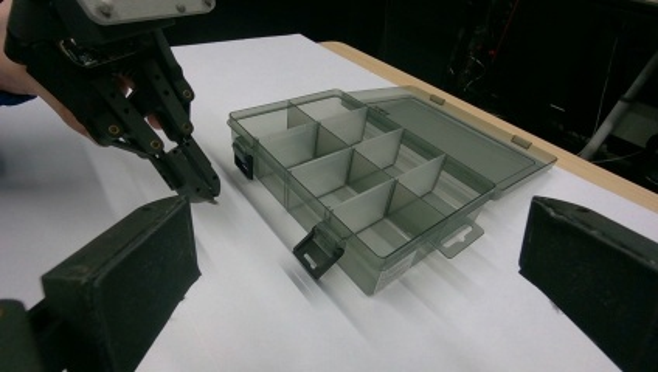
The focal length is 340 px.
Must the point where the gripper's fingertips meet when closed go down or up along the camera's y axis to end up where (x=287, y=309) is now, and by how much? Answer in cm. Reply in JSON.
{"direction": "down", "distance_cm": 6.7}

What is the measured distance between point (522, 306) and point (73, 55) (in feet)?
0.990

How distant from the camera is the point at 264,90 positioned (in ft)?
1.444

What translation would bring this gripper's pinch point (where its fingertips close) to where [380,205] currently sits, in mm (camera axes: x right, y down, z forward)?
(32, 6, 147)

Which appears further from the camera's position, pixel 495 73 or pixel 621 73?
pixel 495 73

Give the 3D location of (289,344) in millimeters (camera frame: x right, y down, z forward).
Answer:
(-22, 90, 190)

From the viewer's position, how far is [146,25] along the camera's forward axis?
161 mm

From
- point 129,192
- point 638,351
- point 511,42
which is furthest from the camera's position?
point 511,42

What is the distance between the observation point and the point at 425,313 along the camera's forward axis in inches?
8.40

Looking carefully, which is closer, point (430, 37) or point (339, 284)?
point (339, 284)

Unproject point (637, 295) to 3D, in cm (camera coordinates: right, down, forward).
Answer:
(5.5, 1.9, 6.0)

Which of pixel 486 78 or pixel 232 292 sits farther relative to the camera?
pixel 486 78

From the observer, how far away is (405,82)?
56.0cm

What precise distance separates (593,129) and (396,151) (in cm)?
172.4

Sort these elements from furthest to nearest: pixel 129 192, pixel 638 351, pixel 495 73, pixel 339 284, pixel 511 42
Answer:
pixel 495 73
pixel 511 42
pixel 129 192
pixel 339 284
pixel 638 351

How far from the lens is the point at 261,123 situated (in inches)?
12.70

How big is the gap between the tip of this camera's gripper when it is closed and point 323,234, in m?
0.109

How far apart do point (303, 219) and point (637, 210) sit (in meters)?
0.313

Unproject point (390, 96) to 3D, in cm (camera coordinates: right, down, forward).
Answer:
(8.5, -12.2, 45.8)

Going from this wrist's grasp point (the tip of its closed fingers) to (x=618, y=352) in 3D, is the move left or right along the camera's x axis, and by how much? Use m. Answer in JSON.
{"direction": "right", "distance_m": 0.047}

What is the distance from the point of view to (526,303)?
0.227 meters

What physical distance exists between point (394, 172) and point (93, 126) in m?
0.241

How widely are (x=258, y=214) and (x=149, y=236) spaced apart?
0.199 m

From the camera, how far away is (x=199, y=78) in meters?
0.446

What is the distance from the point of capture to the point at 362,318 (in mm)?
206

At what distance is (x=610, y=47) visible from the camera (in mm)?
1355

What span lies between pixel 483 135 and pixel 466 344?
0.273m
